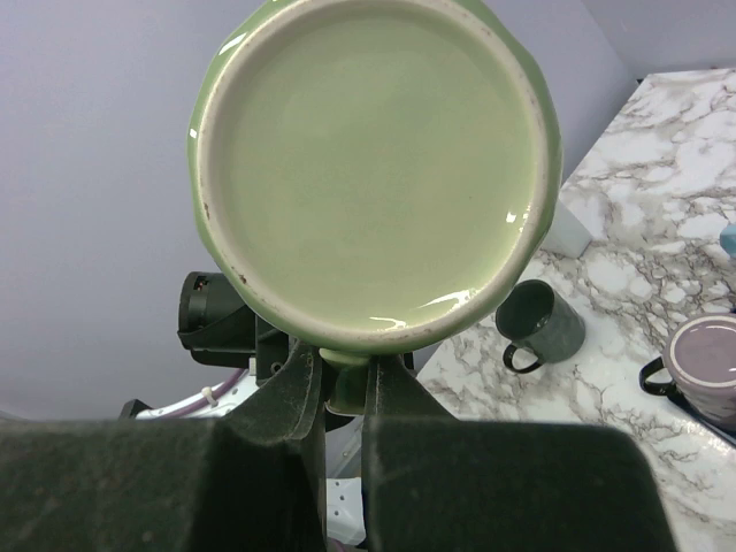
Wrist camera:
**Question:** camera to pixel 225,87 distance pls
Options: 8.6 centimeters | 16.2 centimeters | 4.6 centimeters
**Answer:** 8.6 centimeters

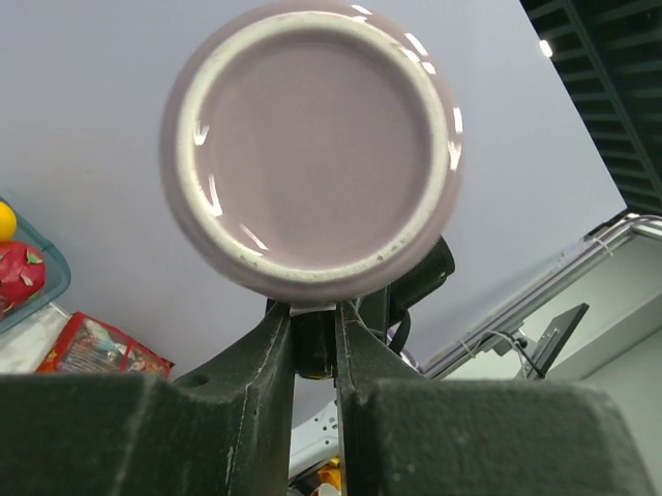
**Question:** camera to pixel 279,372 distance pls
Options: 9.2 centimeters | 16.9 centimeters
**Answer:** 9.2 centimeters

